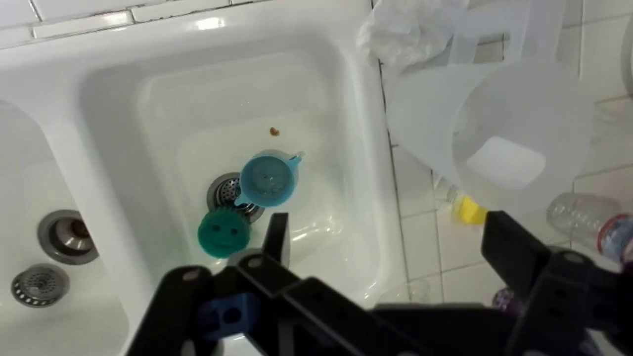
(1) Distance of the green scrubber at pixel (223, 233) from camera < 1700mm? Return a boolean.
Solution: true
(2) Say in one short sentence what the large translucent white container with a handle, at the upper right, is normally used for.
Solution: It looks like a pitcher, which is normally used for holding and pouring liquids.
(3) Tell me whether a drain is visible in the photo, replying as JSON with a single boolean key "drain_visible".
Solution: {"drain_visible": true}
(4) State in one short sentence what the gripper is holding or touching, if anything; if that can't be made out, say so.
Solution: The gripper doesn't appear to be holding anything, though one finger is very close to the round green item and may be touching it.
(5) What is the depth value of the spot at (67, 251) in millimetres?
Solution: 692mm
